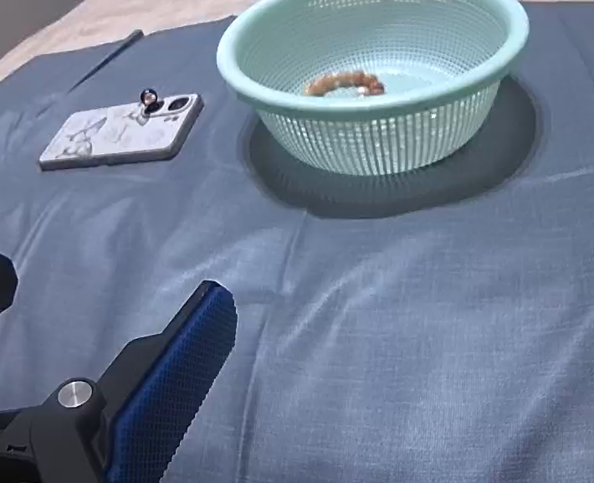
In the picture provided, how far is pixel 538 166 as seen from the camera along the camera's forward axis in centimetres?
28.5

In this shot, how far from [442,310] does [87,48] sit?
66.0 centimetres

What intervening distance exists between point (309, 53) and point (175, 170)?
0.144m

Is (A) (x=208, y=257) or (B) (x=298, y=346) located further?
(A) (x=208, y=257)

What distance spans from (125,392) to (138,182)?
31.8 cm

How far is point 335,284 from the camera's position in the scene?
26.0cm

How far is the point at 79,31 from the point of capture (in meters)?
0.793

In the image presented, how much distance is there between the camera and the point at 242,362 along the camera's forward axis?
0.793 feet

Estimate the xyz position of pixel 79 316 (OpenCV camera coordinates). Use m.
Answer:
(-0.132, 0.049, 0.289)

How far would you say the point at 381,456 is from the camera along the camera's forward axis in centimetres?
19.6

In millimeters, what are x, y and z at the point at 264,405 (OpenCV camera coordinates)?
(-17, 73, 224)

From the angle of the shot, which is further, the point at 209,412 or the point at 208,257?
the point at 208,257

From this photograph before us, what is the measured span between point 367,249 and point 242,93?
0.367ft

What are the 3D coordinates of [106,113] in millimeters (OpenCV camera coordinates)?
(-187, -111, 460)

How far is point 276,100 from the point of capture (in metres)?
0.266

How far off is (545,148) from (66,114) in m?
0.465

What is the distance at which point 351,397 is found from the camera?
0.216m

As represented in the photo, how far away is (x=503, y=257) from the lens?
243mm

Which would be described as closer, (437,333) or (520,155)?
(437,333)

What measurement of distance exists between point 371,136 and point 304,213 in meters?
0.062

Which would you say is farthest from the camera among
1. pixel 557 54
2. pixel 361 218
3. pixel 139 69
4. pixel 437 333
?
pixel 139 69

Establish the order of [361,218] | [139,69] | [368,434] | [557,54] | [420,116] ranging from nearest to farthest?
[368,434] → [420,116] → [361,218] → [557,54] → [139,69]

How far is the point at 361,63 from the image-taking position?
410mm
